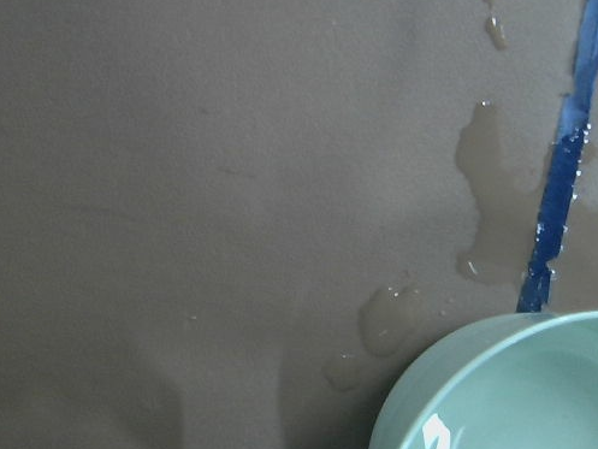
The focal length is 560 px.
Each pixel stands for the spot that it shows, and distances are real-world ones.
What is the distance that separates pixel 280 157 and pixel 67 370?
8.9 centimetres

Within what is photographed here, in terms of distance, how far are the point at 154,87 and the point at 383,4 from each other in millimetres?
74

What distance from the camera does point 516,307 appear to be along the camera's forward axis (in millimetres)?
185

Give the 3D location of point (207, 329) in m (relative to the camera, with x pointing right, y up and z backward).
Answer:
(-0.028, -0.032, -0.171)

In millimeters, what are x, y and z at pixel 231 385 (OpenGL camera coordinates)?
(-21, -50, -173)

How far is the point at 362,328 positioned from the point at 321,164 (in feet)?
0.175

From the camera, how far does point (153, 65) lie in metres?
0.163

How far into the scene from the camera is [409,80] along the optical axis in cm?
17.4

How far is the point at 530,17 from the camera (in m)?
0.178

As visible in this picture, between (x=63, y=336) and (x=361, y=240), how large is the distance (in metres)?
0.094

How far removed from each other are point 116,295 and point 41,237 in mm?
27

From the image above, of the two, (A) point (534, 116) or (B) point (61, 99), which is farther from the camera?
(A) point (534, 116)

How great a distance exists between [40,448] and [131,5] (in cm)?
13.3

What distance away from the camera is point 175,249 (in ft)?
0.551

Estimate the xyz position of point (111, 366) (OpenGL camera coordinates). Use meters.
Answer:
(-0.056, -0.042, -0.168)

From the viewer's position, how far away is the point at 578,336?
0.579 feet

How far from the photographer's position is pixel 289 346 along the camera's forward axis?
175 millimetres

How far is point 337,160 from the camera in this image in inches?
6.80

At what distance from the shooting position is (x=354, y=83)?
0.172 m
